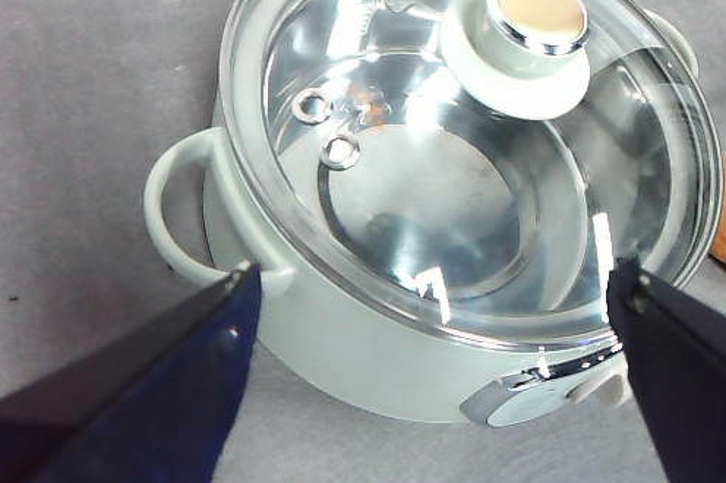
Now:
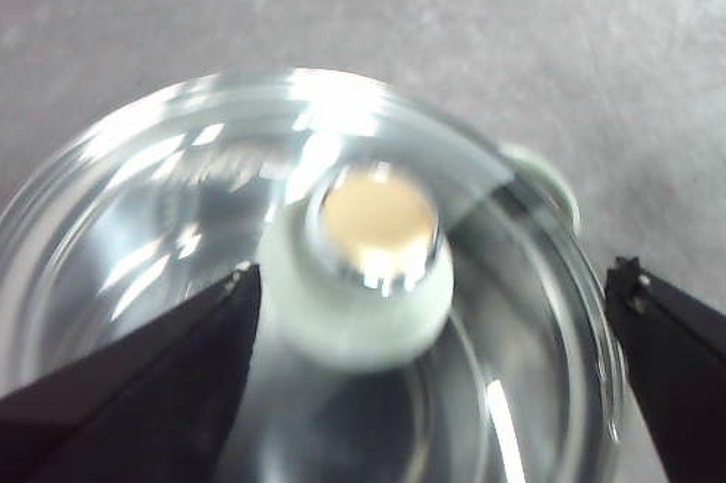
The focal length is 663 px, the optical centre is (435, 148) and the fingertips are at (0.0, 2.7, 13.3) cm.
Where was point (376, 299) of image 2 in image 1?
[528, 71]
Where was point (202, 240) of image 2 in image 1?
[380, 57]
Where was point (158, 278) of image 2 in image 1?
[354, 70]
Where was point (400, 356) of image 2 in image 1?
[539, 112]
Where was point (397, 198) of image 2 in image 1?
out of view
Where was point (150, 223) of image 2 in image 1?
[357, 16]
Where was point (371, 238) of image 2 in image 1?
[533, 22]
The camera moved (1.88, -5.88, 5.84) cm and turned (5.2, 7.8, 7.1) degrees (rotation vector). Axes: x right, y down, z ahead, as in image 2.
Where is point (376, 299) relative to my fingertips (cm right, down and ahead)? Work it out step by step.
Match in image 1: (528, 71)
Lens distortion: small
Corrected for the turn = (528, 71) rotated by (-5.2, -7.8, -7.1) degrees = (431, 127)
Disparity in y = 127 - 299 = -172 px
Pixels from centre = 127 - 148 = -21 px
Depth = (focal length · move down - pixels from centre · move ahead) / disparity = (663 · (-5.88) - (-21) · 5.84) / (-172) = (-3898.44 - (-122.64)) / (-172) = -3775.8 / (-172) = 22.0 cm
Right of the camera = (x - centre x) · depth / focal length = (376 - 435) · 22.0 / 663 = -2.0 cm
Down from the camera = (y - centre y) · depth / focal length = (299 - 148) · 22.0 / 663 = 5.0 cm
From the fingertips = (right, down, depth) - fingertips = (-2.0, 5.0, 22.0) - (0.0, 2.7, 13.3) = (-2.0, 2.3, 8.7) cm
Between the fingers? no
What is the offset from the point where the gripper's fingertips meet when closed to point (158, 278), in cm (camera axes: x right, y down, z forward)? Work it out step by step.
Match in image 1: (354, 70)
Lens distortion: small
Corrected for the turn = (354, 70) rotated by (-5.2, -7.8, -7.1) degrees = (256, 146)
Disparity in y = 146 - 278 = -132 px
Pixels from centre = 146 - 148 = -2 px
Depth = (focal length · move down - pixels from centre · move ahead) / disparity = (663 · (-5.88) - (-2) · 5.84) / (-132) = (-3898.44 - (-11.68)) / (-132) = -3886.76 / (-132) = 29.4 cm
Right of the camera = (x - centre x) · depth / focal length = (158 - 435) · 29.4 / 663 = -12.3 cm
Down from the camera = (y - centre y) · depth / focal length = (278 - 148) · 29.4 / 663 = 5.8 cm
From the fingertips = (right, down, depth) - fingertips = (-12.3, 5.8, 29.4) - (0.0, 2.7, 13.3) = (-12.3, 3.1, 16.1) cm
Between the fingers? no
